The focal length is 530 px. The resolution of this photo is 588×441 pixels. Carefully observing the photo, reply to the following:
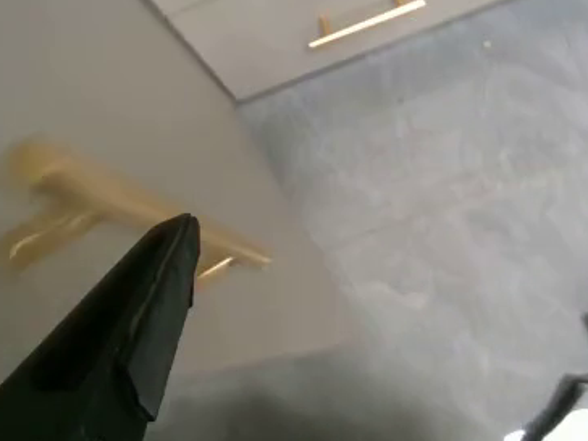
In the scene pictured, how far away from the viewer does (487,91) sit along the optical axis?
779 millimetres

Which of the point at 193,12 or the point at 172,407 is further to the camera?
the point at 172,407

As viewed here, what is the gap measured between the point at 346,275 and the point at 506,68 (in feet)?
1.29

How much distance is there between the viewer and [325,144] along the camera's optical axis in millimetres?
833

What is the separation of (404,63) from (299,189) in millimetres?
255

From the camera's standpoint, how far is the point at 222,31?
0.62m

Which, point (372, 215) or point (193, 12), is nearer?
point (193, 12)

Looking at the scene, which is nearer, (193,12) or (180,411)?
(193,12)

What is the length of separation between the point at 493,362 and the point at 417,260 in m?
0.18

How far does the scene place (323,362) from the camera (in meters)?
0.77

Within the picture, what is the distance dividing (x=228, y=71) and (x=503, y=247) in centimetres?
43.8

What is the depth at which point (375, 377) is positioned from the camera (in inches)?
29.13

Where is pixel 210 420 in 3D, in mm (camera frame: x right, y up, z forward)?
(-120, -297, 797)

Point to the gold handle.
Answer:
[125, 204]

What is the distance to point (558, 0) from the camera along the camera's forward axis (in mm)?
783

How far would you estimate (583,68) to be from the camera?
747mm

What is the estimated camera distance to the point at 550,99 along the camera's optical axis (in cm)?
75.0

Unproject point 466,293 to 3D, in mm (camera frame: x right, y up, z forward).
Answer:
(244, -102, 726)
